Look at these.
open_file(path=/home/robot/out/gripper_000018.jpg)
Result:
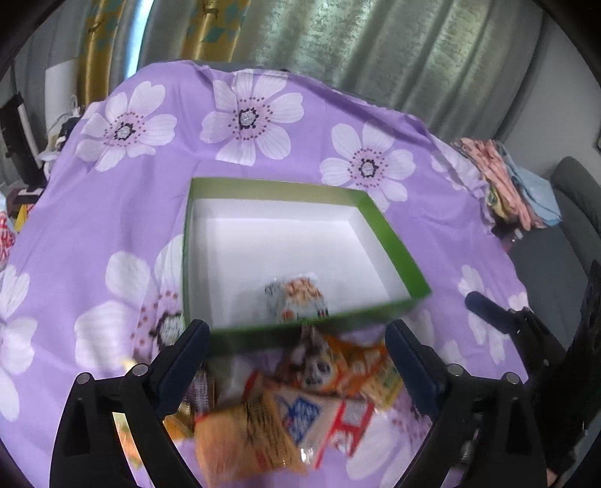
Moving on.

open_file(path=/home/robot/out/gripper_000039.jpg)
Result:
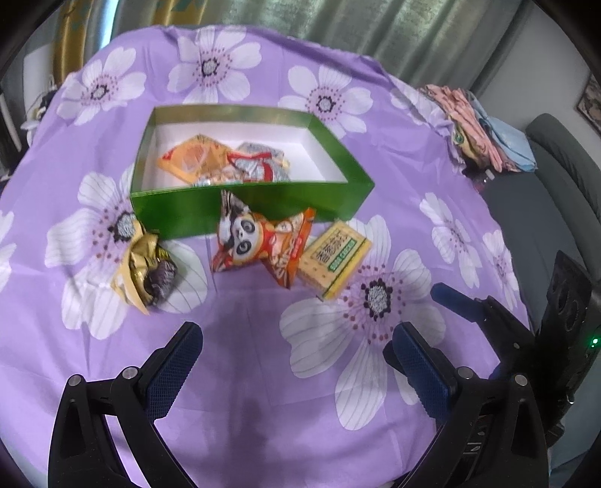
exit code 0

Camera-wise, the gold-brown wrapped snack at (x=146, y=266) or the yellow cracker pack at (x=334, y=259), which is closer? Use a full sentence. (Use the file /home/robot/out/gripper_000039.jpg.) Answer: Comparing the gold-brown wrapped snack at (x=146, y=266) with the yellow cracker pack at (x=334, y=259), the nearer to the camera is the gold-brown wrapped snack.
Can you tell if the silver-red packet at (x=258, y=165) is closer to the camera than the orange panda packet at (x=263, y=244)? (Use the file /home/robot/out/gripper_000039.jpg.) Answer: nope
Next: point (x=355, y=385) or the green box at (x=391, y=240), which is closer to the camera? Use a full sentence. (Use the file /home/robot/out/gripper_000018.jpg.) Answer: In the depth comparison of point (x=355, y=385) and the green box at (x=391, y=240), the closer one is point (x=355, y=385).
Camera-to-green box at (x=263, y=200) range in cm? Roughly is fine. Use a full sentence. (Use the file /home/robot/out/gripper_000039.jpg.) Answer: From the lens, the green box at (x=263, y=200) is about 22 cm away.
